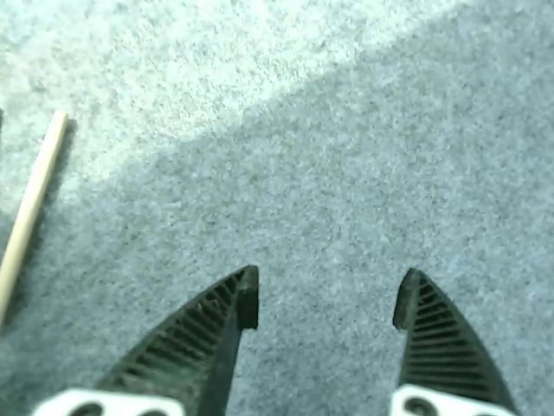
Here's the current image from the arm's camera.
Query: Quick one: depth of point (183, 212) (metres)? Number only.
Result: 0.153
Query: Where along the depth axis is point (304, 67), counting from the camera (metres)? Number only.
Result: 0.179
Query: closer to camera: point (325, 99) or point (202, 318)?
Result: point (202, 318)
Query: Between point (325, 99) and point (242, 168), what's the distance (metres)? Number only.
Result: 0.051
Query: How far does point (107, 55) sit from point (183, 212) (metres)? Number only.
Result: 0.075
